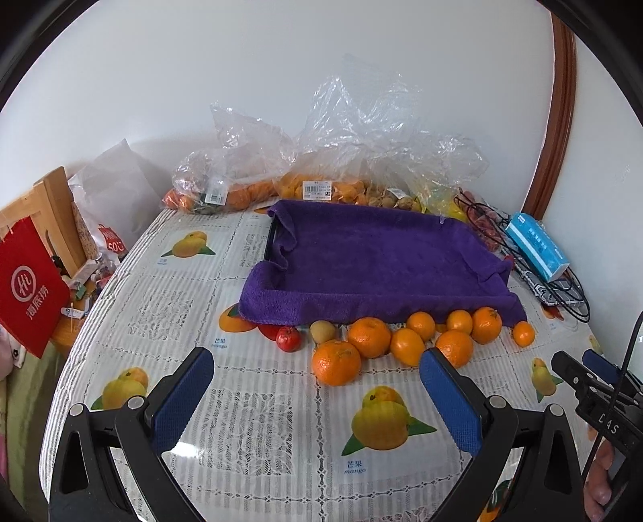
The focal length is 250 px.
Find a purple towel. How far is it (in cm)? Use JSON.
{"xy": [374, 257], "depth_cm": 34.2}
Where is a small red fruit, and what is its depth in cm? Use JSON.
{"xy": [288, 338], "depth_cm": 22.3}
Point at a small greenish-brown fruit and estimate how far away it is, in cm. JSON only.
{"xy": [322, 331], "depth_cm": 23.0}
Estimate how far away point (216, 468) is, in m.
0.139
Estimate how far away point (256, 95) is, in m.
0.400
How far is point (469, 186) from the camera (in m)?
0.534
